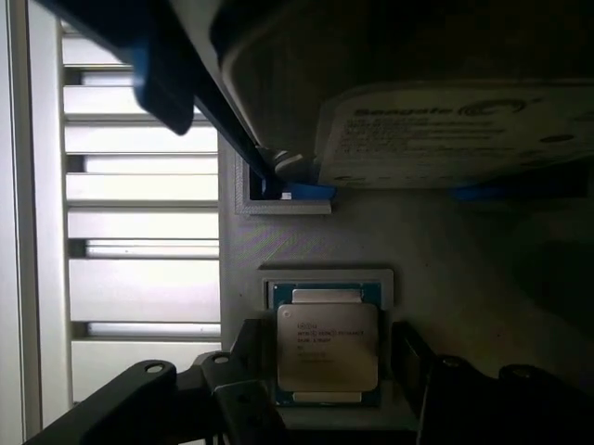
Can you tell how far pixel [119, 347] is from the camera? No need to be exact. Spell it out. one hundred seventy-four millimetres
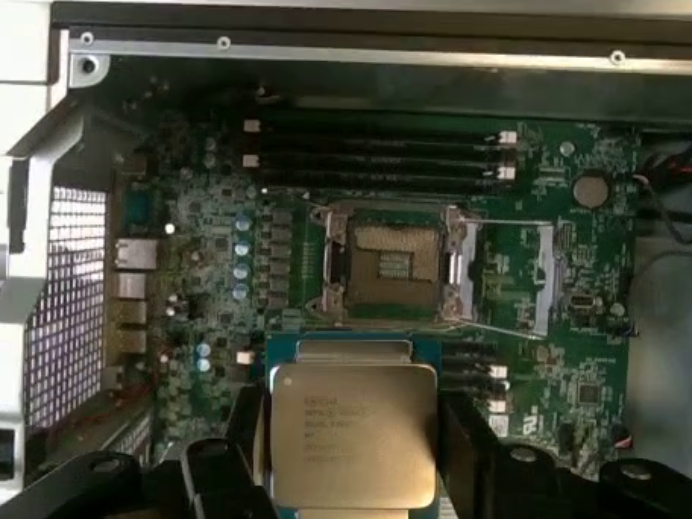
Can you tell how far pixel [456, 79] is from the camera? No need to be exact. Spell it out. two hundred fifty-four millimetres
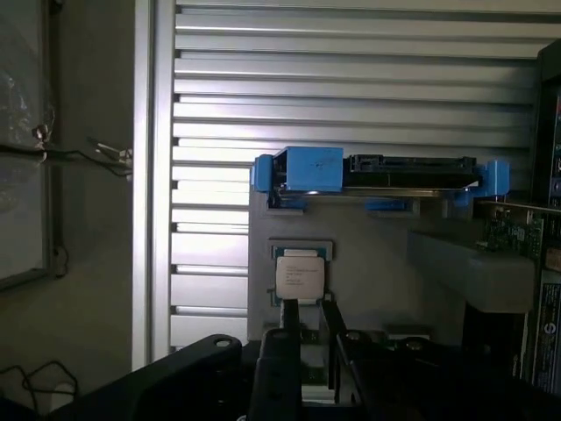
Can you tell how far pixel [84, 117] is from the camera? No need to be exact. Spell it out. one thousand ninety-seven millimetres
